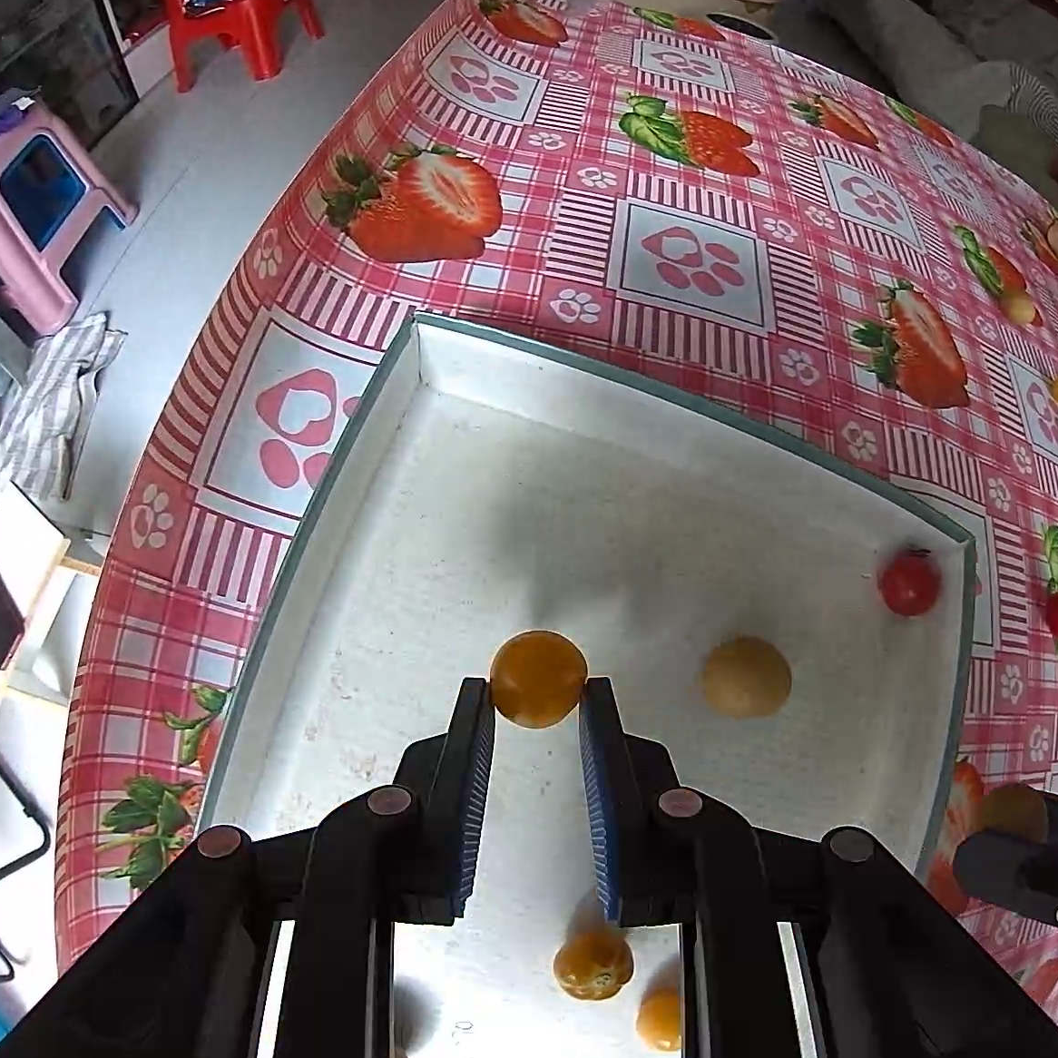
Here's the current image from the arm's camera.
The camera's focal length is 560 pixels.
Suppose an object were set at the exact midpoint of the orange fruit located at [537, 676] and the red tomato located at [909, 581]. Would it show up left of the orange fruit located at [537, 676] in the image?
Answer: No
Suppose the robot spins its wrist half a turn around the camera's viewing axis. Would the orange fruit located at [537, 676] then appear left or right of the pale fruit located at [746, 676]?
Answer: Right
